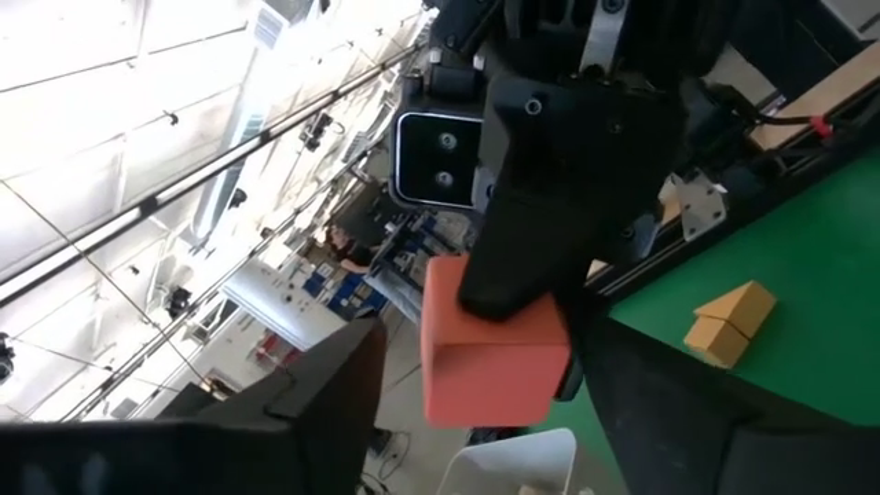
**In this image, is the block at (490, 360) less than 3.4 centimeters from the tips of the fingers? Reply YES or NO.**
YES

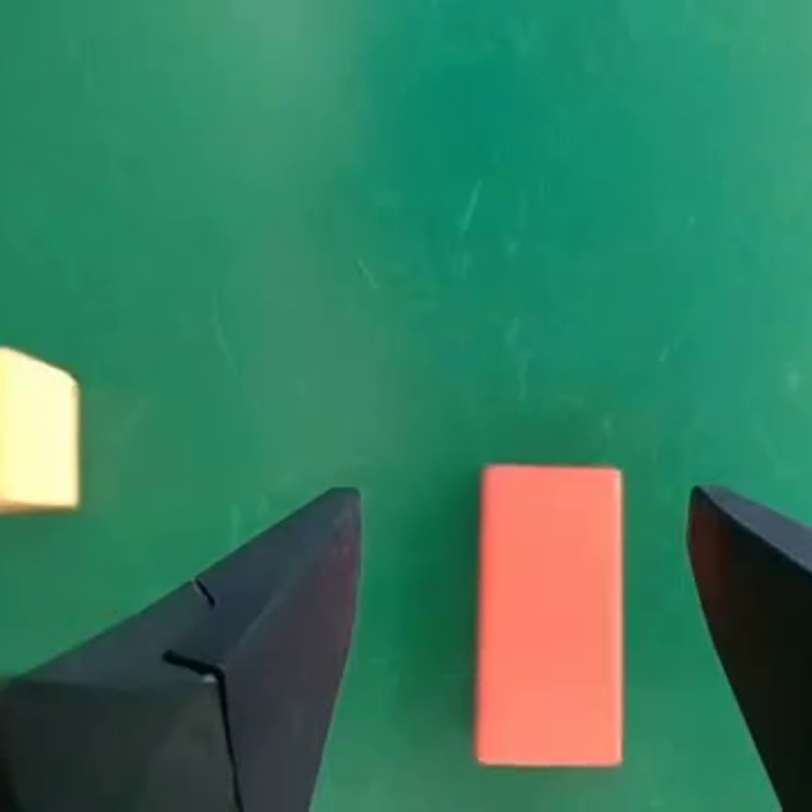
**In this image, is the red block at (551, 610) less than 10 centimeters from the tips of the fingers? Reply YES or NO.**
YES

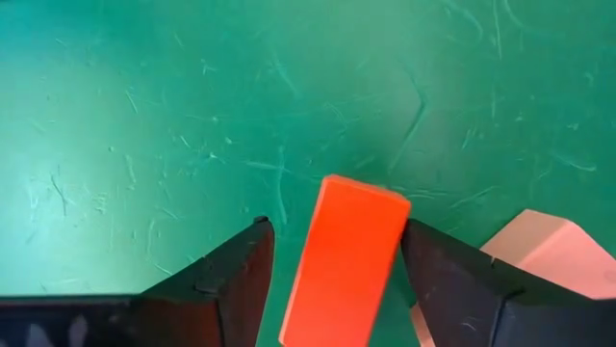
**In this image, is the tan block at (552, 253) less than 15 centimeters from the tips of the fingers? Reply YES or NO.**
YES

